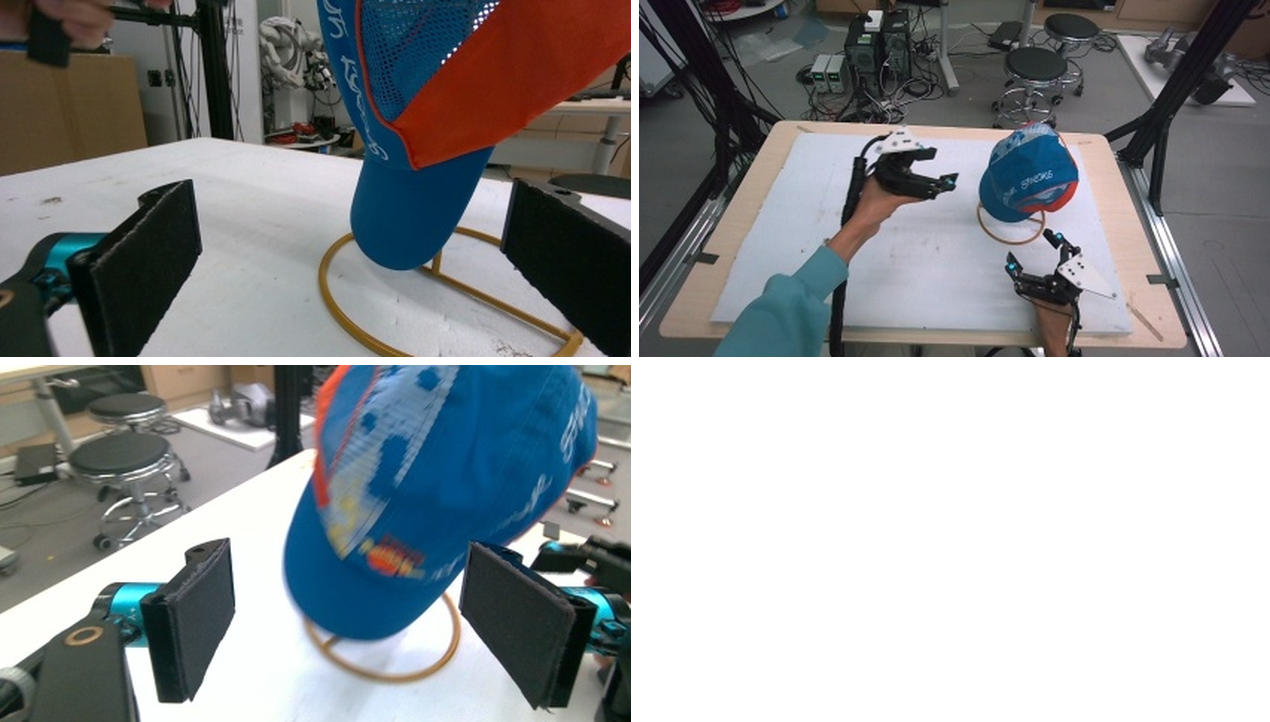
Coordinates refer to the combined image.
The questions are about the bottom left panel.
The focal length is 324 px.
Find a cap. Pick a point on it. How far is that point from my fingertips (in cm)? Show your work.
Where the fingertips would meet: pixel (343, 564), depth ≈ 11.4 cm
Cap: pixel (447, 477), depth ≈ 16.7 cm
Forward = object depth − fingertip depth = 16.7 − 11.4 = 5.3 cm
Right of the fingertips ≈ 5.8 cm
Down from the fingertips ≈ -4.2 cm
Distance = √(forward² + right² + down²) = √(5.3² + 5.8² + (-4.2)²) = 8.9 cm
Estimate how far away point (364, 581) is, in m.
0.248
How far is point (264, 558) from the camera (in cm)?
38.8
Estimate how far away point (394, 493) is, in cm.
17.7
